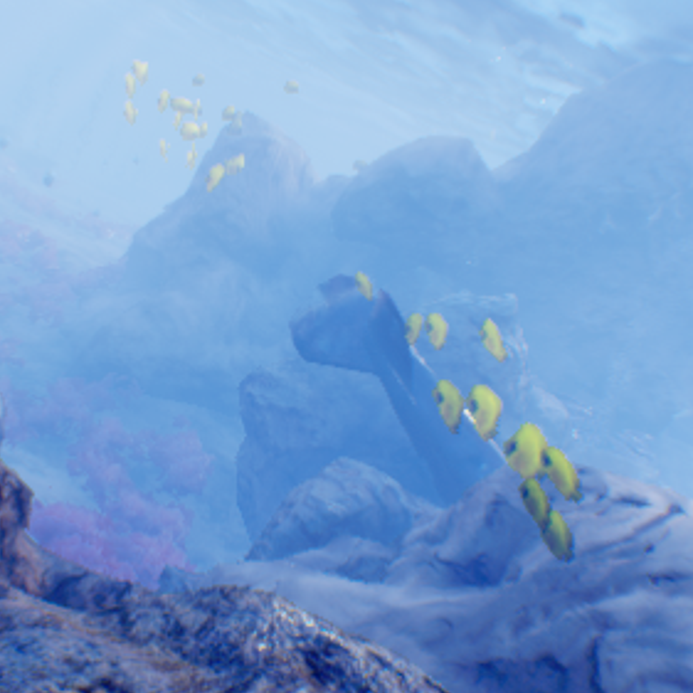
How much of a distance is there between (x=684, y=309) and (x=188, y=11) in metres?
37.3

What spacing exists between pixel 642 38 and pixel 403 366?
44.9 ft

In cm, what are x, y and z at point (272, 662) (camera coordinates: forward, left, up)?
(329, 33, -130)

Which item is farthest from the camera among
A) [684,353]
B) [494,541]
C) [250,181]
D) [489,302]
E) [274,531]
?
[684,353]

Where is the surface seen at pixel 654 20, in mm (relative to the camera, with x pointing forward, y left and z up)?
(20529, -7421, 8058)

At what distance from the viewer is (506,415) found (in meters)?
18.8

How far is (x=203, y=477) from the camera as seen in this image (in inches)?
711

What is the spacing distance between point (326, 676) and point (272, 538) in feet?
26.6

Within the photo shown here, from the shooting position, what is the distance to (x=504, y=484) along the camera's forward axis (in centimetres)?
890

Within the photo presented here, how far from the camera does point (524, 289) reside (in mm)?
23613

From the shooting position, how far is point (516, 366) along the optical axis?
1802 cm

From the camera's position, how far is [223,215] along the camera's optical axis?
2186cm

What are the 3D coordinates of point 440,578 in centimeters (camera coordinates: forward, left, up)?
(860, -92, -244)

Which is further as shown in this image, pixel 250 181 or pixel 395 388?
pixel 250 181

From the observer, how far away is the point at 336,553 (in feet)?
34.0

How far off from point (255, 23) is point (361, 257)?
85.8 ft

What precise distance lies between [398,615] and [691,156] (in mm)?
19079

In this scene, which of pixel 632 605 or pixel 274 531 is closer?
pixel 632 605

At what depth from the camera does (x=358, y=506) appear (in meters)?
12.2

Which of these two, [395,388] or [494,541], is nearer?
[494,541]

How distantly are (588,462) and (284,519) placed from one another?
39.0 ft

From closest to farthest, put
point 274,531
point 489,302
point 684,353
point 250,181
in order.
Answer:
point 274,531 < point 489,302 < point 250,181 < point 684,353

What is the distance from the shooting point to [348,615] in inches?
300
